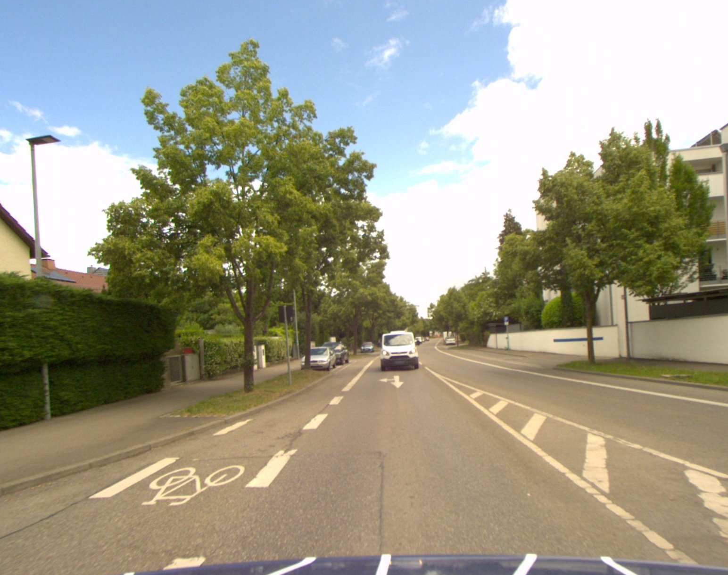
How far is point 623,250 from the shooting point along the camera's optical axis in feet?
48.9

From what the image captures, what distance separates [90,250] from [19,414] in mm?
3852

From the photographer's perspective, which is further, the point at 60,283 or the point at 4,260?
the point at 60,283

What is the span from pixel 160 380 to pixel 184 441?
309 inches

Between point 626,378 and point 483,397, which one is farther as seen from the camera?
point 626,378

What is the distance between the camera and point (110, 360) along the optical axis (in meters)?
11.4

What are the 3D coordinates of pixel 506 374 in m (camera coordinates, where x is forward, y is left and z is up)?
(16.92, -5.85, -3.61)

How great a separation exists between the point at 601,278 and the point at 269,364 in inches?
780

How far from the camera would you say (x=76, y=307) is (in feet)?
33.6

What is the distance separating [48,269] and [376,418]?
116ft

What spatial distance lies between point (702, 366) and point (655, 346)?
3152 millimetres

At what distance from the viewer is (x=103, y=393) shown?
11470mm

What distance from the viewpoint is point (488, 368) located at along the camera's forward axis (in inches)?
820

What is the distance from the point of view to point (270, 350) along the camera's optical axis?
27717mm

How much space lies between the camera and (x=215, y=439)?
7834 mm

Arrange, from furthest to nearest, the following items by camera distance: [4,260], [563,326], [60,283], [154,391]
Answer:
[60,283] > [563,326] > [4,260] > [154,391]

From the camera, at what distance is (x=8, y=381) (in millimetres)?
8679

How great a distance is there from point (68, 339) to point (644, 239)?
1734 cm

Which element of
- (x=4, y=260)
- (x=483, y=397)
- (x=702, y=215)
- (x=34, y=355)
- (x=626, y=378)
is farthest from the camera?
(x=702, y=215)

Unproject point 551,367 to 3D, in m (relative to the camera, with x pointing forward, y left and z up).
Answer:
(19.04, -8.70, -3.74)

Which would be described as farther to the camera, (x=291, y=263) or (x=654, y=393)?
(x=291, y=263)

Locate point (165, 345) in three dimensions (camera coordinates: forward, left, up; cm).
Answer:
(1438, 647, -197)

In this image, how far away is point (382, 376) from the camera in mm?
19725
